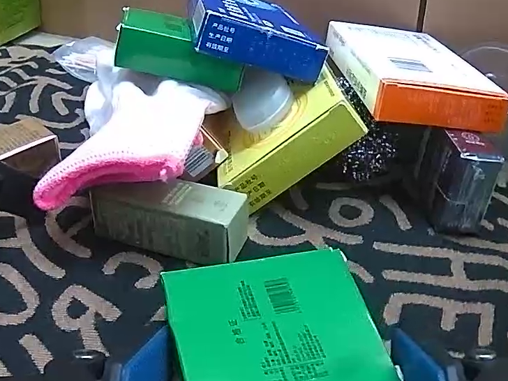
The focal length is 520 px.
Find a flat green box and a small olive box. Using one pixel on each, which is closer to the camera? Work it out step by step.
Flat green box: at (277, 352), depth ≈ 12.8 cm
Small olive box: at (169, 219), depth ≈ 19.2 cm
Comparison: 12.8 < 19.2
Closer: flat green box
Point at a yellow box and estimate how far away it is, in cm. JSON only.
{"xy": [287, 146], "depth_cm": 21.3}
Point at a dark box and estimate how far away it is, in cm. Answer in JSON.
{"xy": [462, 181], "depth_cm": 21.2}
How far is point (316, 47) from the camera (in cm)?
21.7
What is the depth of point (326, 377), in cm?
12.3
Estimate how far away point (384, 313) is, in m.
0.185
